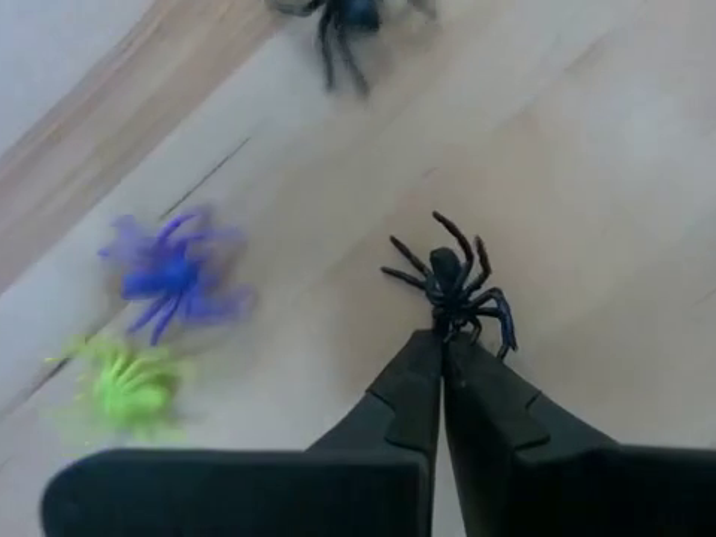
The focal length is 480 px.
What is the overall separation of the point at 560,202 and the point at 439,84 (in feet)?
0.12

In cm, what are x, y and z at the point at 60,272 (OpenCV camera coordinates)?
(-6.5, 0.1, 11.2)

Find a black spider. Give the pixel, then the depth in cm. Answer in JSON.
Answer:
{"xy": [451, 288], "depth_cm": 10.4}

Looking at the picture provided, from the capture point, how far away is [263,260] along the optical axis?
0.11 meters

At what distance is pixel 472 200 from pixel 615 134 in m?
0.03

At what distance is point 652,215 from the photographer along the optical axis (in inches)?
3.87

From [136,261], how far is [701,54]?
0.13 m

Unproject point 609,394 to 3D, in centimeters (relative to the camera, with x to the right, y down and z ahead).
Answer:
(5.8, 2.9, 10.6)

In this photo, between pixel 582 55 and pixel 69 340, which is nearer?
pixel 582 55

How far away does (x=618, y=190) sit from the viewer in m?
0.10

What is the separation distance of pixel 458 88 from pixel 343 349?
2.40 inches

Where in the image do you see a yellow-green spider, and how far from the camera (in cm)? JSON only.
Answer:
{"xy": [129, 390], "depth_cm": 11.4}

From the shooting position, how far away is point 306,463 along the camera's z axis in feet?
0.11

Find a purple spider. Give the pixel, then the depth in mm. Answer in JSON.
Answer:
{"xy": [169, 269], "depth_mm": 107}

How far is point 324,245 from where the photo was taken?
0.10m

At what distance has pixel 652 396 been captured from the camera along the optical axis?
0.346ft

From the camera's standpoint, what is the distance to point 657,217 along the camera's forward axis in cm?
9.8

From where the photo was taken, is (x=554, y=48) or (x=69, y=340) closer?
(x=554, y=48)

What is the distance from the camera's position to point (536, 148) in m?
0.10
